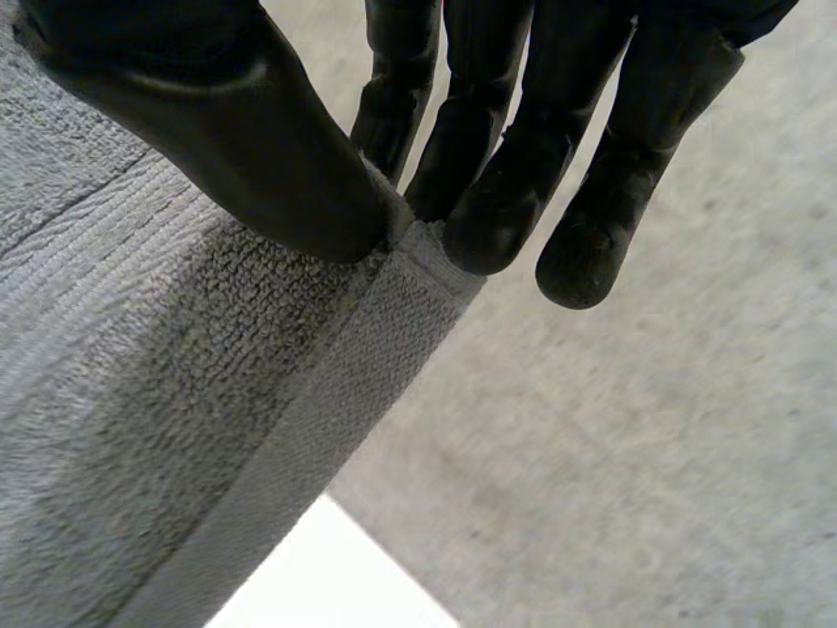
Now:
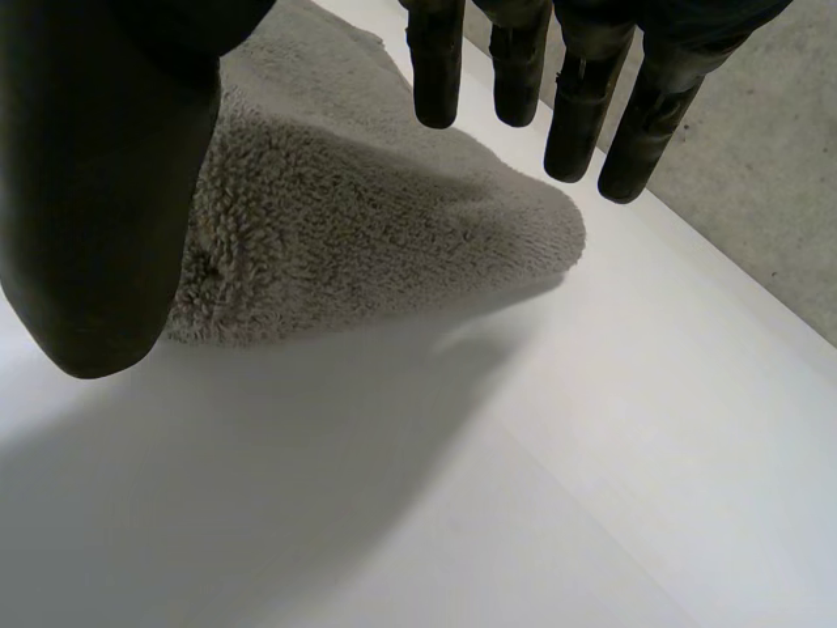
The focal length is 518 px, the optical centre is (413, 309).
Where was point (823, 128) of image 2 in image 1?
[439, 458]
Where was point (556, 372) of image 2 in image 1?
out of view
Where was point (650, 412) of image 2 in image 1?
out of view
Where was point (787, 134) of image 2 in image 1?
[418, 459]
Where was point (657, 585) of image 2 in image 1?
out of view
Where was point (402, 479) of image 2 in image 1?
out of view
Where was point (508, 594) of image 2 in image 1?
out of view
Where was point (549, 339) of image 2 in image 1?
out of view
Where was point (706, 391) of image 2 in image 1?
out of view
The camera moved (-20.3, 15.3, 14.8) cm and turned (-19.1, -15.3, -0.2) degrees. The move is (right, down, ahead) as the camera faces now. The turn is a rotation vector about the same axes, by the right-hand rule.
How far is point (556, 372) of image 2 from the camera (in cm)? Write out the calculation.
In image 1: out of view, so can't triangulate
Estimated depth: about 21.5 cm
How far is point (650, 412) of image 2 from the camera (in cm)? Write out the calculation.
In image 1: out of view, so can't triangulate
Estimated depth: about 23.2 cm
